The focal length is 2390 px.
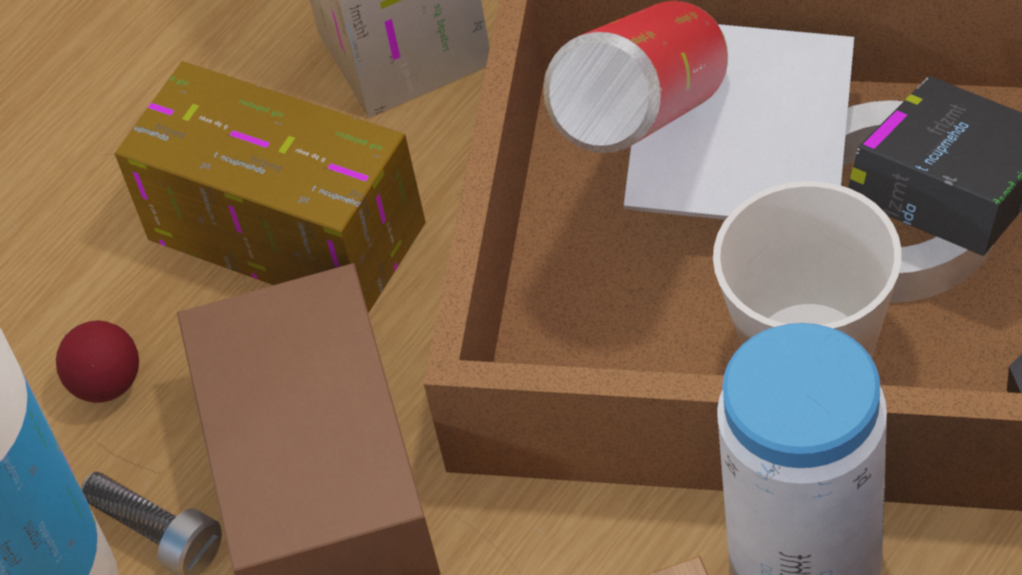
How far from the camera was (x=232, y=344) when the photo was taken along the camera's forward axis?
3.644ft

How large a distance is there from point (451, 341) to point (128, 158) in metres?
0.202

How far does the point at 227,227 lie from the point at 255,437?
134 mm

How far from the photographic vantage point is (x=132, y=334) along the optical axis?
118.7cm

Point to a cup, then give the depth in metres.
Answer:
(808, 261), 1.123 metres

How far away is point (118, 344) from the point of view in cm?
114.1

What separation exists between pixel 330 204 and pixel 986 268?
0.316m

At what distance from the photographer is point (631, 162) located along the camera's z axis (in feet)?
3.795

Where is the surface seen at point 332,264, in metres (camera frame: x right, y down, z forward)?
(-0.086, -0.011, 1.148)

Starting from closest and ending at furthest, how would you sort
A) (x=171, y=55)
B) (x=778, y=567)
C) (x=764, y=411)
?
(x=764, y=411)
(x=778, y=567)
(x=171, y=55)

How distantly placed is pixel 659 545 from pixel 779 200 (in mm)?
167

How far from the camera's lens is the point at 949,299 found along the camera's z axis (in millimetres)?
1141

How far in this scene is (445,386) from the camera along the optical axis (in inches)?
41.62

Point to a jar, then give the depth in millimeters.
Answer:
(803,454), 935 millimeters

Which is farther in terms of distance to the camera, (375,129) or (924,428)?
(375,129)

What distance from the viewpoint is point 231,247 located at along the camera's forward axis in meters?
1.182

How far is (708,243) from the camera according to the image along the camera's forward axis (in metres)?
1.176

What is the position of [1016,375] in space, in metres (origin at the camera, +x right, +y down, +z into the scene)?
(0.230, 0.040, 1.087)

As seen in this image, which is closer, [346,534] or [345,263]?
[346,534]
